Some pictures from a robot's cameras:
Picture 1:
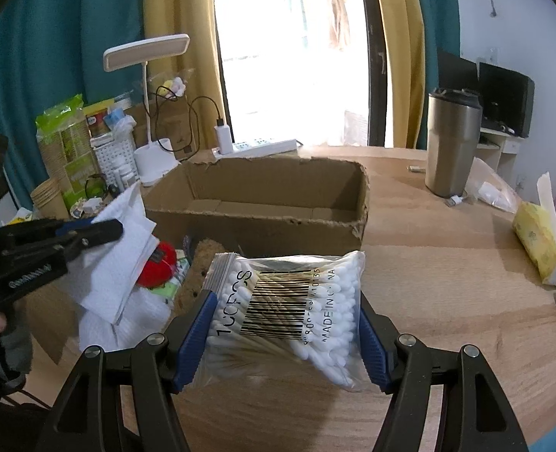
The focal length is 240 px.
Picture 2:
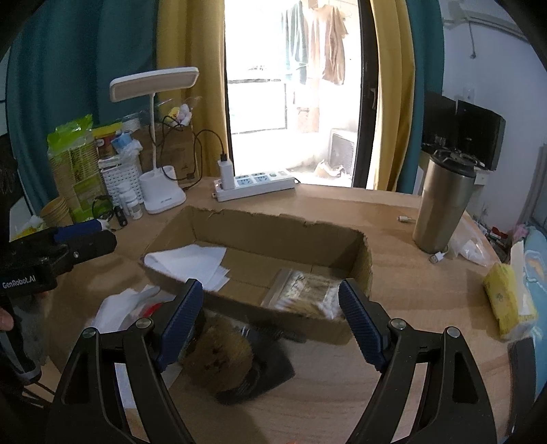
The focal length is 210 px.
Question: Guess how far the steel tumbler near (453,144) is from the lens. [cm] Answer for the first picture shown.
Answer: Around 25.2 cm.

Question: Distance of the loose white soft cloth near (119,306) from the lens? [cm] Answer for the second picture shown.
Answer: Around 16.5 cm.

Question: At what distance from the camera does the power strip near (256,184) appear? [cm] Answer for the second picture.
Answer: Around 47.1 cm.

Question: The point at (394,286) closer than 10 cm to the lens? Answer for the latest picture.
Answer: Nope.

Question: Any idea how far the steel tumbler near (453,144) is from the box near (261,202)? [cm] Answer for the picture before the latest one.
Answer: Around 29.4 cm.

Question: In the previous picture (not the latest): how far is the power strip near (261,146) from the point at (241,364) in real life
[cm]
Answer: Around 46.6 cm.

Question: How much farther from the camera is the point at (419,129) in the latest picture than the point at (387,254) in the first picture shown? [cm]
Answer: 54.3 cm.

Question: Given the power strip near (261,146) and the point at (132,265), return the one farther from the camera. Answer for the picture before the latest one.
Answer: The power strip near (261,146).

